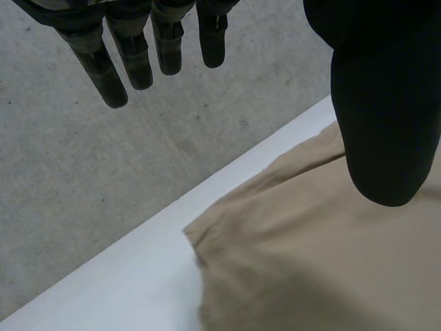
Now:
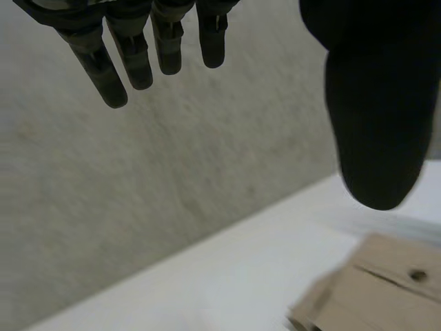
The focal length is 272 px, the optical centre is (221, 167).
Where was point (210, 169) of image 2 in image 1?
[198, 106]
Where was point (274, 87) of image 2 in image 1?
[249, 11]
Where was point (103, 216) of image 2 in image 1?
[96, 168]
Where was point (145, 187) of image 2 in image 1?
[133, 132]
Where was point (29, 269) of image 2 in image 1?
[33, 231]
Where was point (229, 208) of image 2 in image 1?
[225, 144]
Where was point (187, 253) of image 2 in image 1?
[190, 193]
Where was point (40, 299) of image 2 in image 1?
[51, 258]
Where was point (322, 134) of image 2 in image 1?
[308, 56]
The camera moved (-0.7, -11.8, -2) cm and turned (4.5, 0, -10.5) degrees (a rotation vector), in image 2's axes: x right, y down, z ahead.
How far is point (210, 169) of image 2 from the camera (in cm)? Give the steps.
In image 1: (198, 106)
Lens distortion: small
With the camera's turn undone = (198, 106) rotated by (-4.5, 0, 10.5) degrees = (208, 125)
Parallax in y = 125 - 169 = -44 px
Pixels from centre = 125 - 167 = -42 px
Depth = (focal length × move down - pixels from centre × move ahead) / parallax = (272 × (-11.8) - (-42) × (-2)) / (-44) = (-3209.6 - 84) / (-44) = -3293.6 / (-44) = 74.9 cm
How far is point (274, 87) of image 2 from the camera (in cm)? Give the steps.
In image 1: (249, 11)
Lens distortion: small
With the camera's turn undone = (249, 11) rotated by (-4.5, 0, 10.5) degrees = (273, 45)
Parallax in y = 45 - 87 = -42 px
Pixels from centre = 45 - 167 = -122 px
Depth = (focal length × move down - pixels from centre × move ahead) / parallax = (272 × (-11.8) - (-122) × (-2)) / (-42) = (-3209.6 - 244) / (-42) = -3453.6 / (-42) = 82.2 cm
